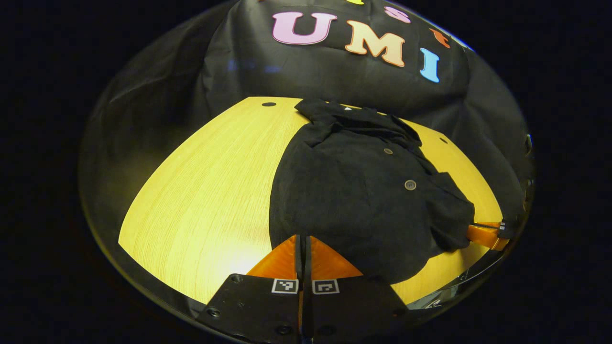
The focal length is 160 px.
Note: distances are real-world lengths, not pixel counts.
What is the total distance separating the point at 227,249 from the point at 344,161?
0.722 ft

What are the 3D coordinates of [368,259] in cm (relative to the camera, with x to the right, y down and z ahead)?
(6.7, 10.5, 12.9)

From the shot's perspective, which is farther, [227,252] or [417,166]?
[417,166]

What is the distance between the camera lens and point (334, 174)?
0.219 meters

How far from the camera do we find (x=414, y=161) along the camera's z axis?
25.5 cm

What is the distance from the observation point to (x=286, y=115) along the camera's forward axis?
1.283 ft

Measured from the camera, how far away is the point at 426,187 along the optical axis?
0.205m

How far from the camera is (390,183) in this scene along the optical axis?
212 millimetres

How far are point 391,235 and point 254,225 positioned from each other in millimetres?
164

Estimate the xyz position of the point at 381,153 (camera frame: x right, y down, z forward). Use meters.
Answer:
(0.148, -0.045, 0.268)

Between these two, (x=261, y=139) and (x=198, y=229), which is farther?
(x=261, y=139)

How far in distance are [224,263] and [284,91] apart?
2.473 ft

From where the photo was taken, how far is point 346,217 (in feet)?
0.545

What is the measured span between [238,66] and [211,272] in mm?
886

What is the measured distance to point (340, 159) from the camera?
0.246 m

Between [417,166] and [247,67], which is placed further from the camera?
[247,67]

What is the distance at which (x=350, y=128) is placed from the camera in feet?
1.024

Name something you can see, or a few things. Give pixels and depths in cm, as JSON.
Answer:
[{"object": "pale wooden bench", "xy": [206, 191], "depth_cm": 18.0}]
